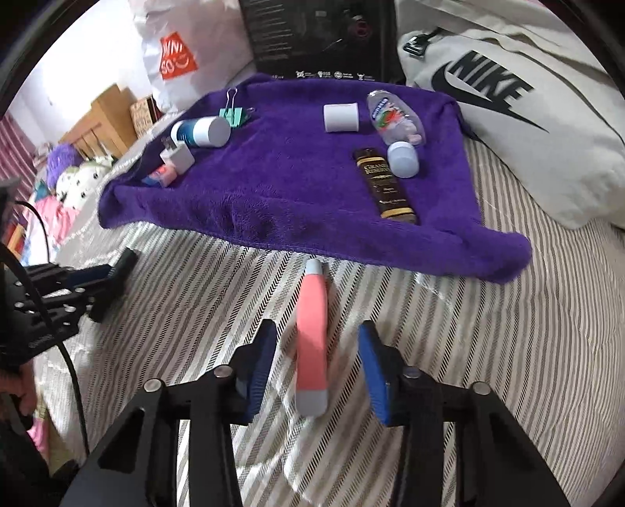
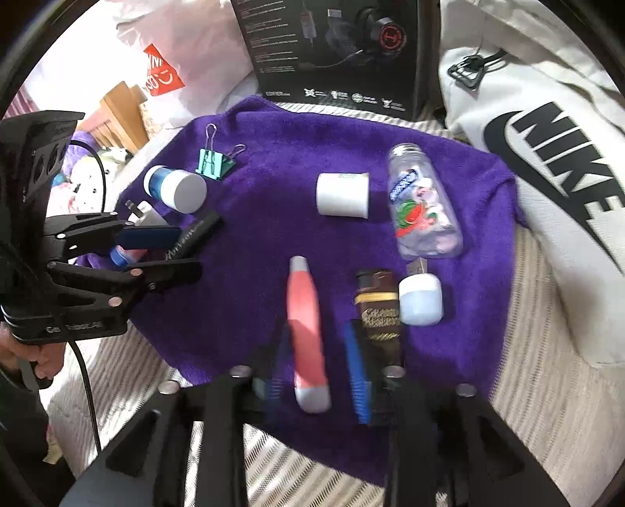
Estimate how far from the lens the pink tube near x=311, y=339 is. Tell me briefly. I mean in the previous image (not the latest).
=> Somewhere near 0.119 m.
